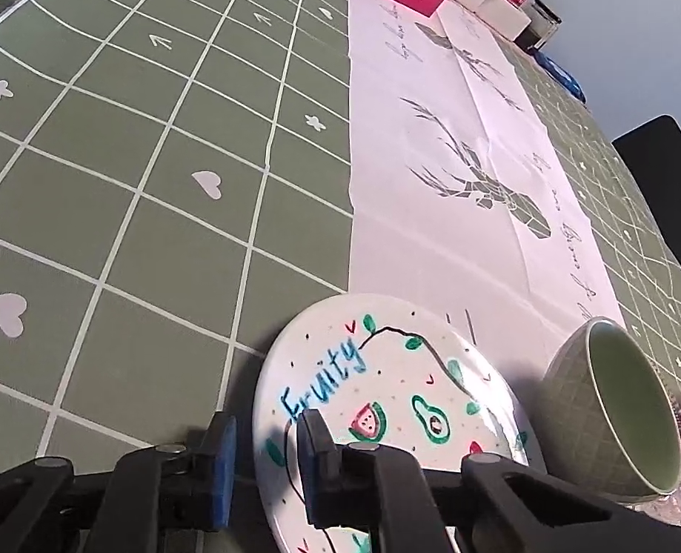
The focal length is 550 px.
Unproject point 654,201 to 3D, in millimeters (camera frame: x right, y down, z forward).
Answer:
(554, -133, 848)

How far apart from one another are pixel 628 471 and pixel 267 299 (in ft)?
0.568

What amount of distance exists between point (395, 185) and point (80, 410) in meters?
0.231

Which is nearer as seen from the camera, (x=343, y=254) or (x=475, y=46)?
(x=343, y=254)

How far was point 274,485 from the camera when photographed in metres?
0.153

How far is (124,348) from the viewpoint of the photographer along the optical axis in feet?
0.532

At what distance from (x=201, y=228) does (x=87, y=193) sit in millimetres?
47

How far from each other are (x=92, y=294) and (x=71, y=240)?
22mm

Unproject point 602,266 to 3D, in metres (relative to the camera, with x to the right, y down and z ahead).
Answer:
(0.253, -0.011, 0.487)

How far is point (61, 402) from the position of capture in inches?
5.50

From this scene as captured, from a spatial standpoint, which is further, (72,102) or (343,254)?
(343,254)

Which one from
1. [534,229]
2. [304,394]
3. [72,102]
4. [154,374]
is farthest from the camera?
[534,229]

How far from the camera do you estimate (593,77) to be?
106.1 cm

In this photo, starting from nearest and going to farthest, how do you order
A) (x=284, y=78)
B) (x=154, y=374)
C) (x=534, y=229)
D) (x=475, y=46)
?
1. (x=154, y=374)
2. (x=284, y=78)
3. (x=534, y=229)
4. (x=475, y=46)

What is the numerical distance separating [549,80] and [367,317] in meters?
0.874

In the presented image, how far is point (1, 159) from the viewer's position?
171mm

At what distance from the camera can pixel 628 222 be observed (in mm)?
646

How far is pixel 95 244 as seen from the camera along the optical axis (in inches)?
6.98

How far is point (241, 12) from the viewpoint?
1.142ft

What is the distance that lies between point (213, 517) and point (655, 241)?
2.537ft

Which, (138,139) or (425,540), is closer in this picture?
(425,540)

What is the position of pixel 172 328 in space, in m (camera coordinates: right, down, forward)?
(-0.056, 0.017, 0.178)

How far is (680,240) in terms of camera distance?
0.765m
